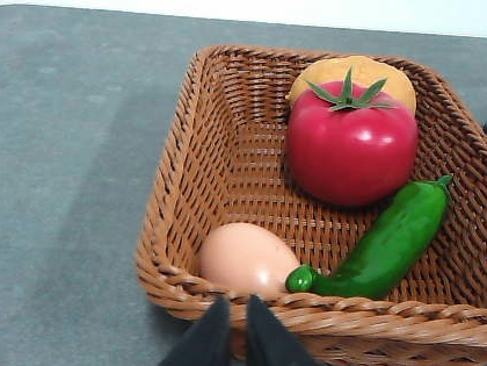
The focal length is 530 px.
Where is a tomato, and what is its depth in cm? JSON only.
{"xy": [353, 146], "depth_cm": 30.3}
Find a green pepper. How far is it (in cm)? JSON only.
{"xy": [387, 243], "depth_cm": 27.6}
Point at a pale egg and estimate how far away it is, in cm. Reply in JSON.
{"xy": [248, 259], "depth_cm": 24.1}
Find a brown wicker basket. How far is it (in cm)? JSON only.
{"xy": [205, 137], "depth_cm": 33.9}
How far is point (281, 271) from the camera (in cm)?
23.9
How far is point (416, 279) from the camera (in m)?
0.295
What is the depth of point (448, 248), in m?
0.306
